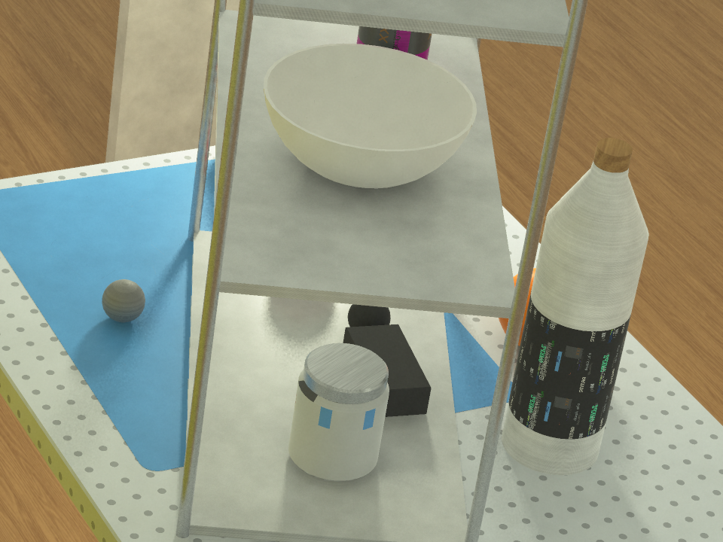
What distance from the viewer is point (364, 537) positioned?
2.120 m

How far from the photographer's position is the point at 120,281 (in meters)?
2.337

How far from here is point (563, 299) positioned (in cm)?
215.2

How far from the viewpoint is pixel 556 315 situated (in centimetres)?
216.3

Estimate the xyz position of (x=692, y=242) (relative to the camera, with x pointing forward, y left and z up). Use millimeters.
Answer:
(4234, -550, 48)

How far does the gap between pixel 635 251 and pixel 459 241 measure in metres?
0.162

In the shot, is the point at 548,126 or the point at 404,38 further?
the point at 404,38

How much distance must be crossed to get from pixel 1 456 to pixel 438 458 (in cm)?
140.6

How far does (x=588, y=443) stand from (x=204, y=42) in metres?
1.806

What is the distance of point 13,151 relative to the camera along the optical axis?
4187 millimetres

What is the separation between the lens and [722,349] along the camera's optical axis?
3.975m

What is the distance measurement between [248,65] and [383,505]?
1.358 feet

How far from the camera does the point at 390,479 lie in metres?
2.191

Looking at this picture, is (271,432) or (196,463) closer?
(196,463)

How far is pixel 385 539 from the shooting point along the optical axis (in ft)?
6.962

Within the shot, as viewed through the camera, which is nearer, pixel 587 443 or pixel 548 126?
pixel 548 126

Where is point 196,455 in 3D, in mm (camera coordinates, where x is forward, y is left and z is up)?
(2059, 133, -149)

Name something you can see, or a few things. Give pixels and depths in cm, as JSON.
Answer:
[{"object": "bottle", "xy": [577, 318], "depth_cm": 215.6}, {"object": "ball", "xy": [123, 300], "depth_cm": 232.7}]
